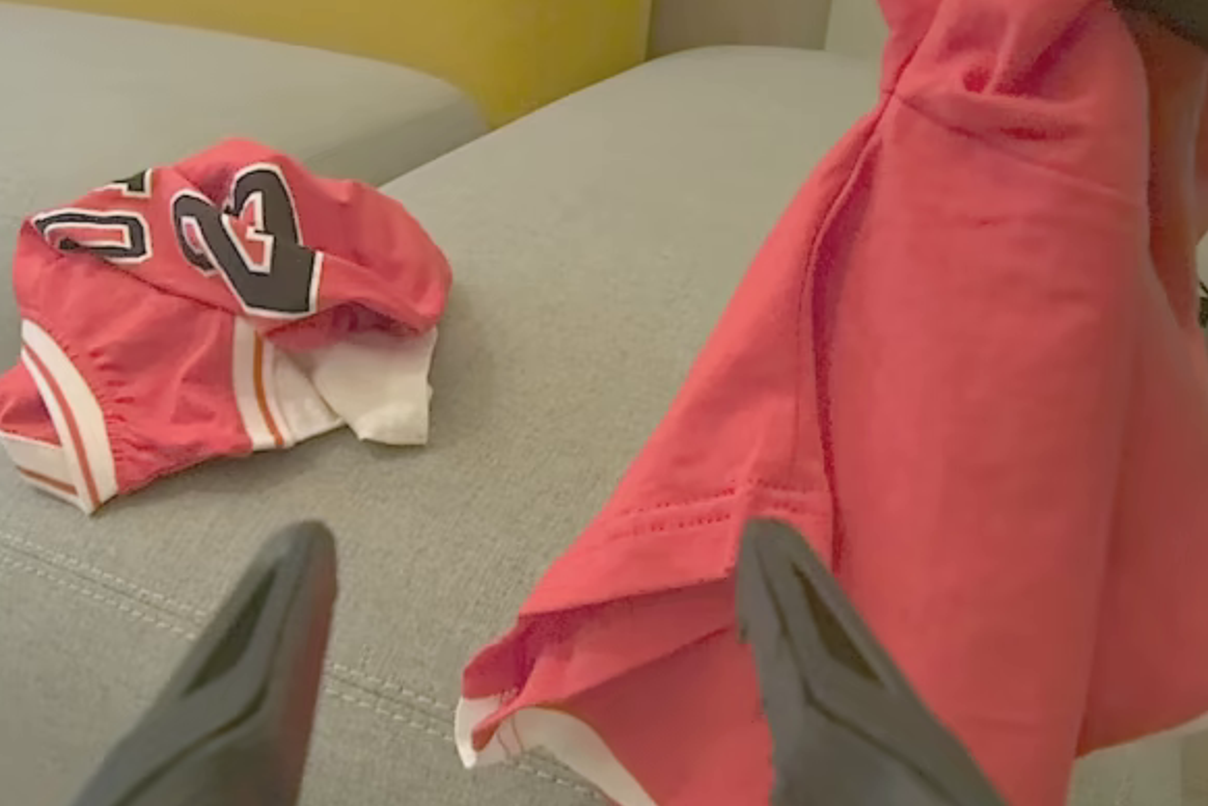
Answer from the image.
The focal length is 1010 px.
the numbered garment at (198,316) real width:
0.12 m
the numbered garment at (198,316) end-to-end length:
0.18 m
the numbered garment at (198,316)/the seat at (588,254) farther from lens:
the seat
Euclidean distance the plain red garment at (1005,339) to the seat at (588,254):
0.41 m
